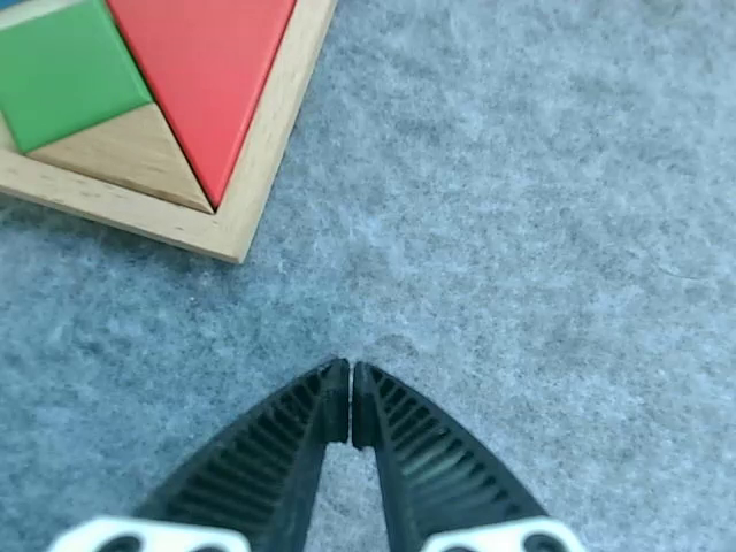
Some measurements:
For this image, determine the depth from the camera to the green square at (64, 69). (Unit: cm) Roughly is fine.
Roughly 13cm from the viewpoint.
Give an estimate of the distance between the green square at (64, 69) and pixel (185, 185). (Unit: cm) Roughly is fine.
I'd say 4cm.
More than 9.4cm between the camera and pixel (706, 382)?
yes
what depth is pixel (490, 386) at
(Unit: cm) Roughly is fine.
15cm, roughly.
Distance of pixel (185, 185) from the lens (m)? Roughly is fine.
It's about 0.13m away.
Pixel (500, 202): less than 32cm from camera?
yes
